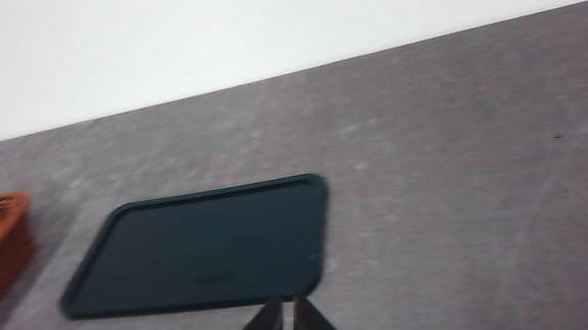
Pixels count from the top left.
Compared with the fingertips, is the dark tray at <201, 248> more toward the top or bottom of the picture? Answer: top
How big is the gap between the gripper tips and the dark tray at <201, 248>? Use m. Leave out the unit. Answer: 0.343
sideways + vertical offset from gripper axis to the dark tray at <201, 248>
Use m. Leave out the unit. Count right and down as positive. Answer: (-0.084, 0.137)
